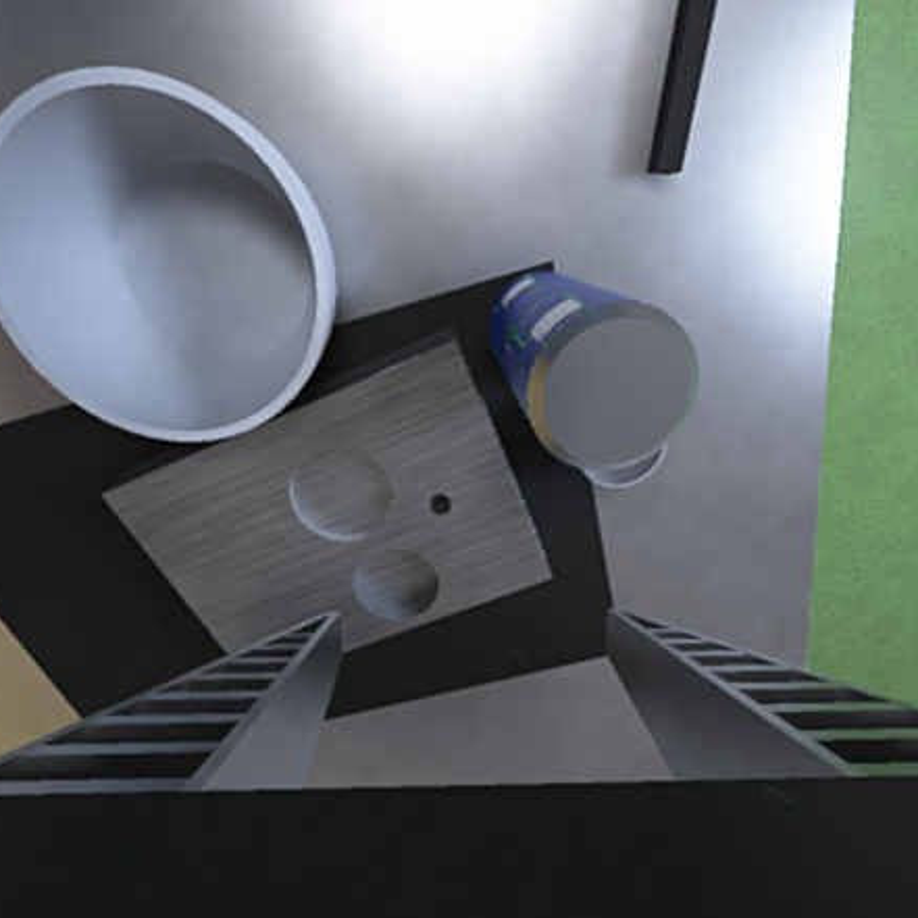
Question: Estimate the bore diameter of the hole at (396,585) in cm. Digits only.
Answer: 5

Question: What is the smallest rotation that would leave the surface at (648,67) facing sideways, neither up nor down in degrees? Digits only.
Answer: 90

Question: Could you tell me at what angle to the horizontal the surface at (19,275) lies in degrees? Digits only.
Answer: 87

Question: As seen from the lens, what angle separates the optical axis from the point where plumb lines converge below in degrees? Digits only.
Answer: 22

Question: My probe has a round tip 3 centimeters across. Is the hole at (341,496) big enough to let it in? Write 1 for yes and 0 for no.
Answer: 1

